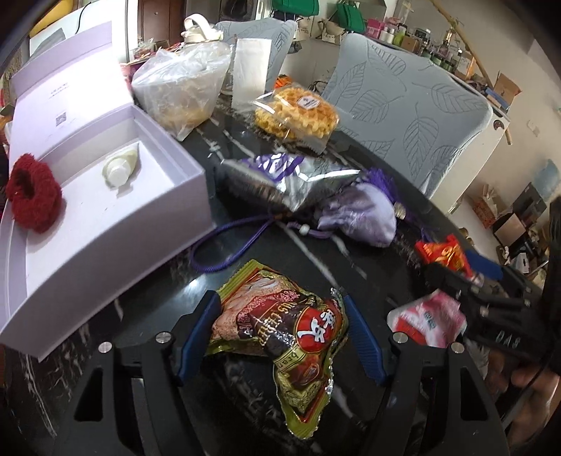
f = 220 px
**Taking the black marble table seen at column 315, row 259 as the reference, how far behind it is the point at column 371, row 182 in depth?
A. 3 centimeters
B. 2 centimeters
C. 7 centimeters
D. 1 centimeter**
C

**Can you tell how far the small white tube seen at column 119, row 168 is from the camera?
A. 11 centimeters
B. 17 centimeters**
B

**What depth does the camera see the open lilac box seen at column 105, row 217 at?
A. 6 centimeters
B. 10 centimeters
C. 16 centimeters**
C

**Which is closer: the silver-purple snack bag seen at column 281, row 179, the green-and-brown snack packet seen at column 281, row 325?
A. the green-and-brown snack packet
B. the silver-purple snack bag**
A

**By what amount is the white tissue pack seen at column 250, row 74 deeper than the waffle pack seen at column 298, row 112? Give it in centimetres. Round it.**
4 centimeters.

